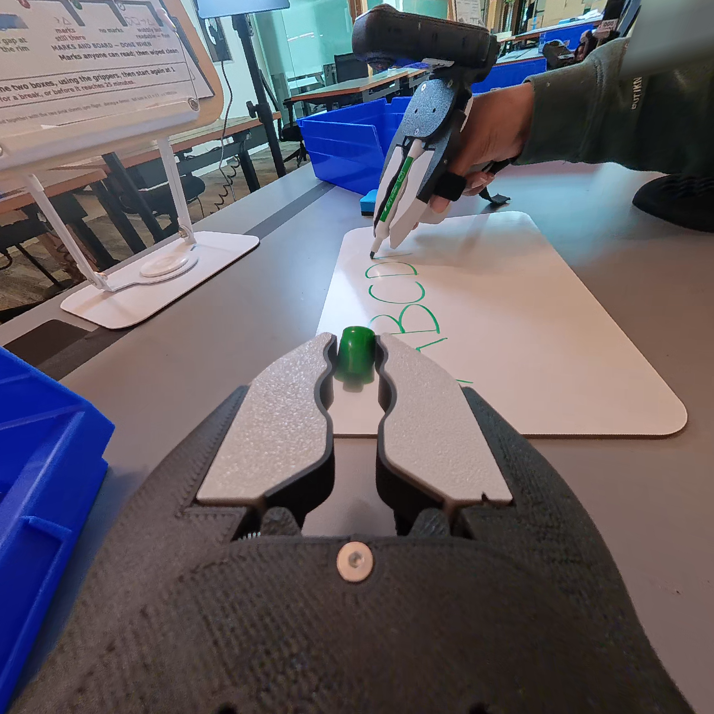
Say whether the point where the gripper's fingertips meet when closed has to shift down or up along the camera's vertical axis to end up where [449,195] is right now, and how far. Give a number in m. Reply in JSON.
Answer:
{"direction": "up", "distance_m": 0.148}

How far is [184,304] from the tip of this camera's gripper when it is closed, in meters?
0.278

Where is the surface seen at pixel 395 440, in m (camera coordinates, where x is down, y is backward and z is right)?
(0.021, -0.077, 0.010)

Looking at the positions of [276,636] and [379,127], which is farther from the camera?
[379,127]

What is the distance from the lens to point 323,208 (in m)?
0.504

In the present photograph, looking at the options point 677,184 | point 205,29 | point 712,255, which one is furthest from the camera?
point 205,29

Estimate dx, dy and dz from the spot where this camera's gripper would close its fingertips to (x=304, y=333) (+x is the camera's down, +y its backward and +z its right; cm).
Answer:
(-1.3, -12.5, -4.7)

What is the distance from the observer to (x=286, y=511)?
6.0 cm

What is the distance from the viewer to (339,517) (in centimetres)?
15.5

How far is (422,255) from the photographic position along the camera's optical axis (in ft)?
1.105

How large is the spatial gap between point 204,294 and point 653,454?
402 millimetres

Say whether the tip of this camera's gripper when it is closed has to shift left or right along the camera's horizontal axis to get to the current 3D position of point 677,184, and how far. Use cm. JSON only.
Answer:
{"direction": "right", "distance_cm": 35.0}

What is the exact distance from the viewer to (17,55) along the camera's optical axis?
0.240 m

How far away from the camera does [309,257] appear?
1.243ft

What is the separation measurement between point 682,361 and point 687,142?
8.97 inches

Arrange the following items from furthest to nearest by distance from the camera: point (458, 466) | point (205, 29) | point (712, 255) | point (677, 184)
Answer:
point (205, 29)
point (677, 184)
point (712, 255)
point (458, 466)

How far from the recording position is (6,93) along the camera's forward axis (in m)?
0.235

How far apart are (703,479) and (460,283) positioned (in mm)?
204

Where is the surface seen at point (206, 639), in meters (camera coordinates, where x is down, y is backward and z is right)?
(0.039, -0.042, -0.021)

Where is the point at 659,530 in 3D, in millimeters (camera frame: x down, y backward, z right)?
(76, -132, 133)

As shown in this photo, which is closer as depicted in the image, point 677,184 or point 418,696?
point 418,696

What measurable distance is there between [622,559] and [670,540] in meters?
0.024

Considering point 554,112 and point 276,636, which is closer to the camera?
point 276,636

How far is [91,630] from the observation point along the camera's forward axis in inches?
1.78

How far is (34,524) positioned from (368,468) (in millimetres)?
150

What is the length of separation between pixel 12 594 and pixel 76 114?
1.186 feet

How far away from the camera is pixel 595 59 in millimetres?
262
